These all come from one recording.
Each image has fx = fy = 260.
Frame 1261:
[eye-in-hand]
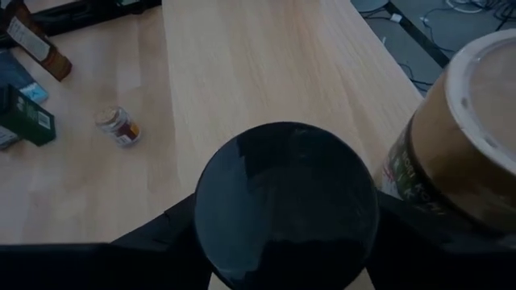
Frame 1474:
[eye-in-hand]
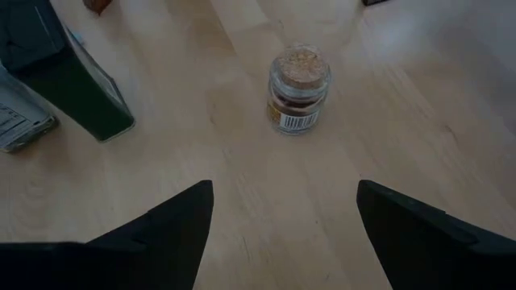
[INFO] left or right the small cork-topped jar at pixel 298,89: Right.
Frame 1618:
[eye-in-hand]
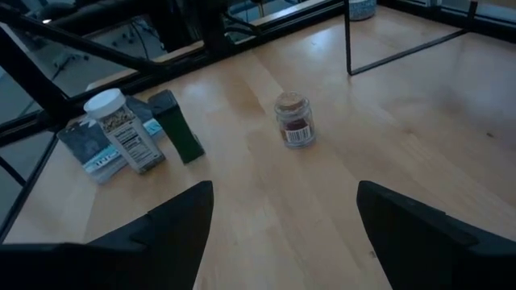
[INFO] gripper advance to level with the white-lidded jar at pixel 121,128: 204 millimeters.
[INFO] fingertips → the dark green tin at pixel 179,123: 232 millimeters.
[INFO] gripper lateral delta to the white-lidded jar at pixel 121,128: 178 millimeters left.
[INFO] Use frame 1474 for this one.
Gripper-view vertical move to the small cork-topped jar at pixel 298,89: Up.
